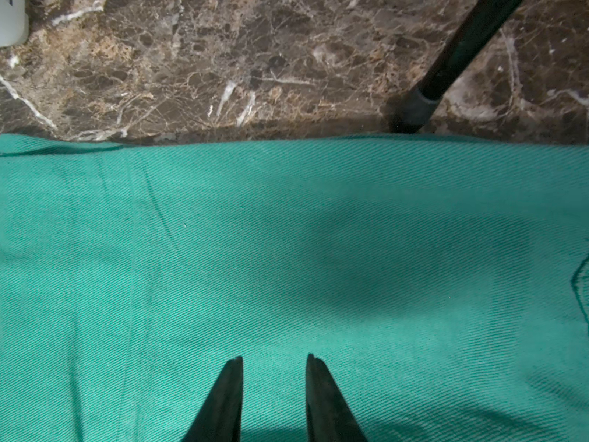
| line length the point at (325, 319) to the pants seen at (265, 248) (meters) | 0.054 |
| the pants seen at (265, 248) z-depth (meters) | 0.154 |
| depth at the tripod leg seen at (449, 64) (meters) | 0.118 |
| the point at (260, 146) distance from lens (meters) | 0.156 |
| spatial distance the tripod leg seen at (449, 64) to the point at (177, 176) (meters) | 0.155 |
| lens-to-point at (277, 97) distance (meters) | 0.163 |
